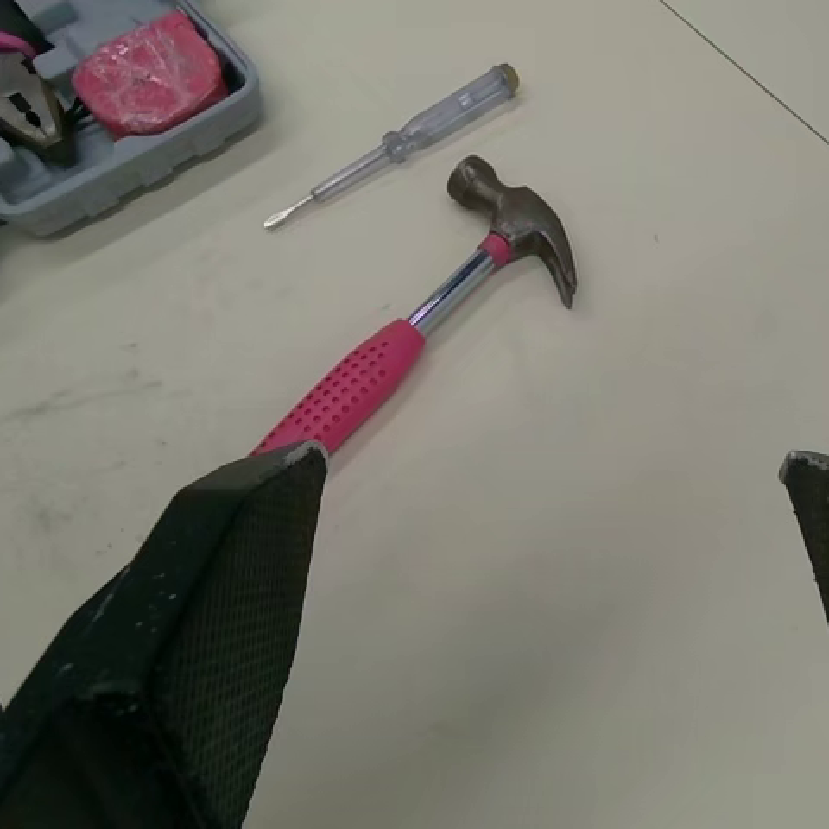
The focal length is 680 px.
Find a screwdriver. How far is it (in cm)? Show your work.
Position in the image: (498, 85)
Edges: (267, 228), (515, 74)
Span in the image = √((515 − 267)² + (228 − 74)²) = 292 px
Real span ≈ 13.0 cm
Depth = focal length × real span ÷ span in the image = 680 × 13.0 ÷ 292 = 30.3 cm
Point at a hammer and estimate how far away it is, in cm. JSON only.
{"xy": [367, 375], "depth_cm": 24.2}
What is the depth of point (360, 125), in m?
0.300
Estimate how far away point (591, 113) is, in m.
0.307
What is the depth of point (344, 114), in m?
0.302
